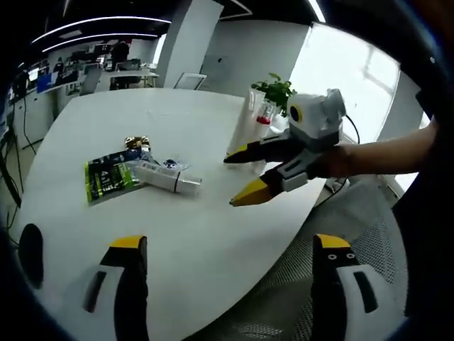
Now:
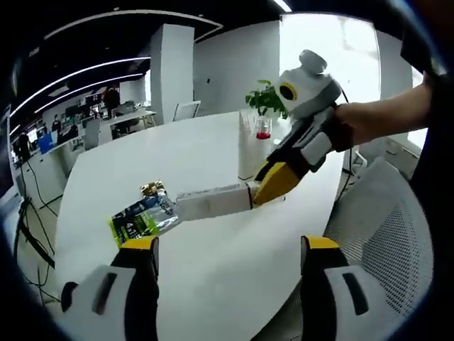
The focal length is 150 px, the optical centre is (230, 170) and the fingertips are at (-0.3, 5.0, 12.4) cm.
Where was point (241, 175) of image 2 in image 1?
[230, 151]
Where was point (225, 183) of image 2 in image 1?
[212, 156]
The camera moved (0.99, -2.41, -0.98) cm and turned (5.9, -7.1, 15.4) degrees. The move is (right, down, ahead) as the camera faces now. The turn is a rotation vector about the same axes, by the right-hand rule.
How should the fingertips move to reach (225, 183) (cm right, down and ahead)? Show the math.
Match in image 1: (212, 156)
Lens distortion: small
Corrected for the turn = (212, 156) rotated by (-5.9, 7.1, -15.4) degrees = (230, 174)
Disparity in y = 174 - 183 = -9 px, too small to triangulate
Depth ~ 39.3 cm
Right of the camera ~ -1.1 cm
Down from the camera ~ 3.6 cm
Offset = (right, down, depth) - fingertips = (-1.1, 3.6, 39.3) - (-0.3, 5.0, 12.4) = (-0.8, -1.4, 26.9) cm
Between the fingers? no
